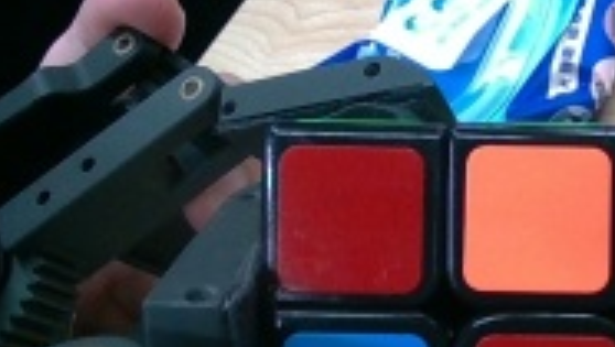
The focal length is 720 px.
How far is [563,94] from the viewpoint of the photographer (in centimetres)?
23.9

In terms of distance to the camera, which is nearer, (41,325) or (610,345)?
(610,345)

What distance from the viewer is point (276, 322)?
0.253 ft

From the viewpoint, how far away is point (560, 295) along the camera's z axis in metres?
0.07

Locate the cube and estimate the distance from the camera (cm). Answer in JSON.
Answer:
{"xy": [533, 219], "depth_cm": 7.5}

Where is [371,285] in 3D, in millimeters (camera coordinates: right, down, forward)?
(7, 12, 76)

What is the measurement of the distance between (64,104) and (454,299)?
99mm

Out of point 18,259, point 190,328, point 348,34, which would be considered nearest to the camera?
point 190,328

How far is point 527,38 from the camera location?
26.7cm

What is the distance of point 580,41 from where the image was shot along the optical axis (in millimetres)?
238

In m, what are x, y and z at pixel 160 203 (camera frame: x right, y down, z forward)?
(-0.025, 0.005, 0.137)

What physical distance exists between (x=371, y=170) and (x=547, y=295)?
2.3 cm

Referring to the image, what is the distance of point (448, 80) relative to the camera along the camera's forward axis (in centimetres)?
27.6

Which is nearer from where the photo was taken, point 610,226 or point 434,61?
point 610,226

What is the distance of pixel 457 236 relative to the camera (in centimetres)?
7.6

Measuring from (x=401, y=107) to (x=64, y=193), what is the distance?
0.06 meters

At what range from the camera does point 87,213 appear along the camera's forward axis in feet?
0.45

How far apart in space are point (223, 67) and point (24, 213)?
37.5 centimetres
